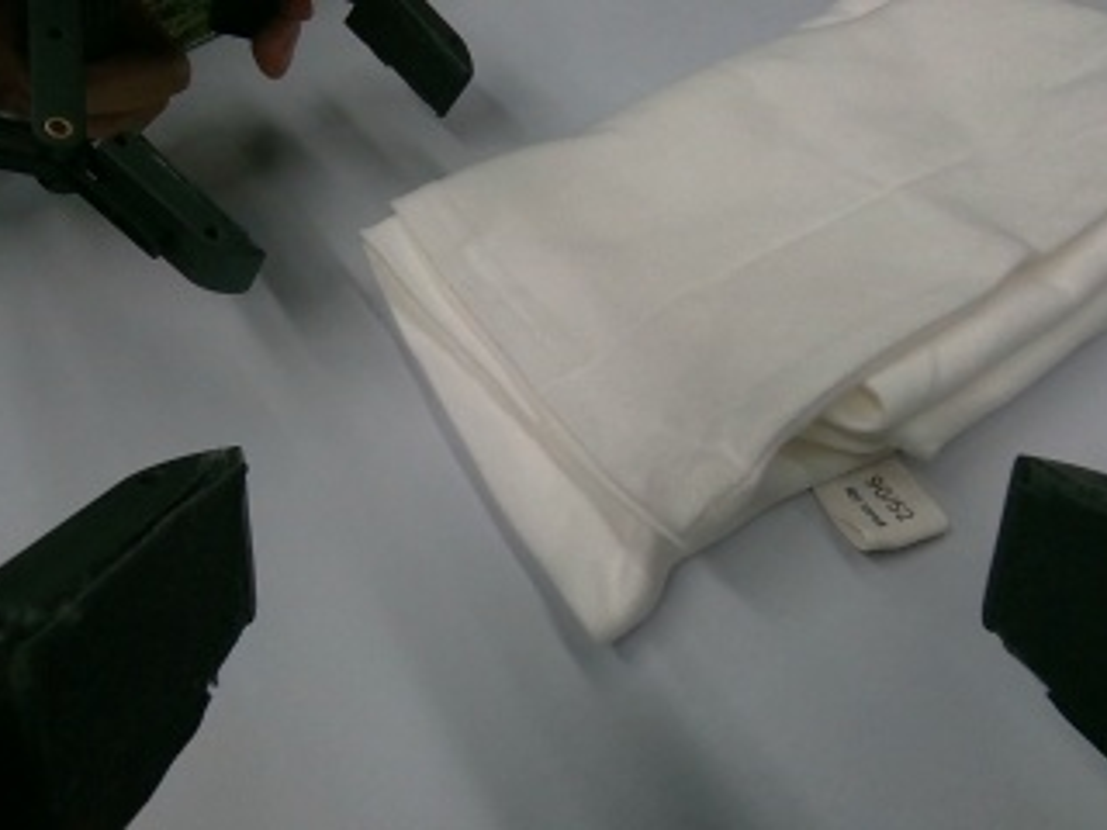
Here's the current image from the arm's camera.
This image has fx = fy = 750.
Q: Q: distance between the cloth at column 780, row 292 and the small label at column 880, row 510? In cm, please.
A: 5.3 cm.
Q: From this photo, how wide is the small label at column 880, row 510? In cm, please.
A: 2.2 cm.
